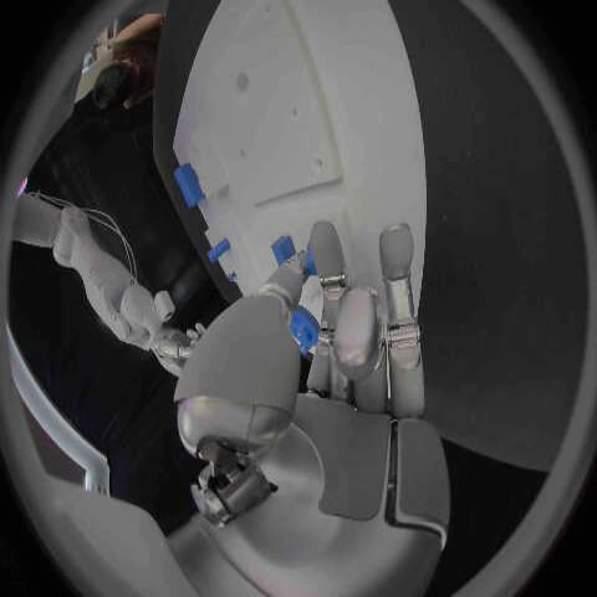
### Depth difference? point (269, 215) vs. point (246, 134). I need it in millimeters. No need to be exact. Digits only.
50

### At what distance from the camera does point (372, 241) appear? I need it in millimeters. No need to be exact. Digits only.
112

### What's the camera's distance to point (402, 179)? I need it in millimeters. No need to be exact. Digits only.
78

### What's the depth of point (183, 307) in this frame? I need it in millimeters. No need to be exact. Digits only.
1079

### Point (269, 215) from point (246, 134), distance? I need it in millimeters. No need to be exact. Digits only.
68

